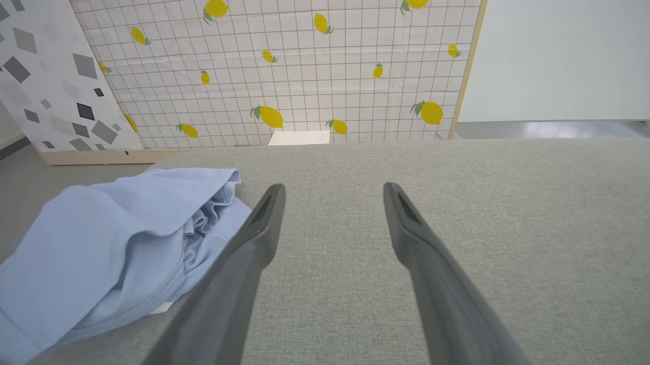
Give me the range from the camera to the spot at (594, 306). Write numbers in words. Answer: nineteen centimetres
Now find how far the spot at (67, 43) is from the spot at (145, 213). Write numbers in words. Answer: one hundred five centimetres
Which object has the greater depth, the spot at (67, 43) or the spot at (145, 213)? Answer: the spot at (67, 43)
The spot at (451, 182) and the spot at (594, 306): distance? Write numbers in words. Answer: eighteen centimetres
